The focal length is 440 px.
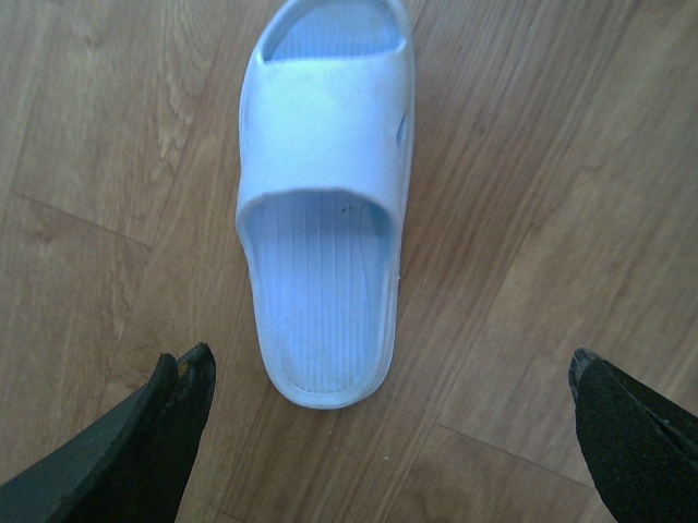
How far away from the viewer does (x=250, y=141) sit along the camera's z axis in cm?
21.7

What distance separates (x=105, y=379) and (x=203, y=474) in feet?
0.30

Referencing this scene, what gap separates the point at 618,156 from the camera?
0.24 m

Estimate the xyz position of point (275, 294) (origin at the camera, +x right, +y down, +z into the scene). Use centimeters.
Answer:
(-4.3, 1.6, 25.4)

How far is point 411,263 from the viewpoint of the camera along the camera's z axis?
256 mm

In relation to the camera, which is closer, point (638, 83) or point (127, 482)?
point (127, 482)

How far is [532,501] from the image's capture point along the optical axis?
26.6 cm

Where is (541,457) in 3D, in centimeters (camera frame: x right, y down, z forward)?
(11.8, 11.5, 26.3)

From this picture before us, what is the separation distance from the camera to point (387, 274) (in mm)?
240

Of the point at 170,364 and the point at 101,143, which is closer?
the point at 170,364

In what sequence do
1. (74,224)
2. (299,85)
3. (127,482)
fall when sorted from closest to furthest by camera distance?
(127,482)
(299,85)
(74,224)

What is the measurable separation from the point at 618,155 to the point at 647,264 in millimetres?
63

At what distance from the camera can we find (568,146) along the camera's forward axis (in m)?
0.24

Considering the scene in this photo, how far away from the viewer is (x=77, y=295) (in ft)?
0.93

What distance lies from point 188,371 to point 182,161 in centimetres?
21.1

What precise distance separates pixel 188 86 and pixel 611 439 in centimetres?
27.0

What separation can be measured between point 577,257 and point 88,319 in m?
0.31

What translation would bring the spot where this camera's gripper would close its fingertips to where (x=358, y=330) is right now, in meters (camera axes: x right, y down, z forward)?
(-0.003, 0.015, 0.149)

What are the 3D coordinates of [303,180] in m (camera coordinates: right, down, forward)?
(-0.020, -0.039, 0.195)

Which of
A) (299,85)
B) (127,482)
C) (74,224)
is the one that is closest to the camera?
(127,482)

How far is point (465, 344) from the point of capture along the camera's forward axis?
26.0 cm

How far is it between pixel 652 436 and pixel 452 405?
199mm

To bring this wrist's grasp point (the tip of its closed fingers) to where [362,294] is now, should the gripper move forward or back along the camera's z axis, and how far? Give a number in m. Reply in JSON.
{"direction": "forward", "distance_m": 0.147}

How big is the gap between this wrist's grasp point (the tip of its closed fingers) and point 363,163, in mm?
117

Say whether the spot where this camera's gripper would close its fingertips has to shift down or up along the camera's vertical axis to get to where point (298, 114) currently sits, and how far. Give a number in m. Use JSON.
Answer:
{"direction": "up", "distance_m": 0.093}

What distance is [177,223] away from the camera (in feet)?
0.89
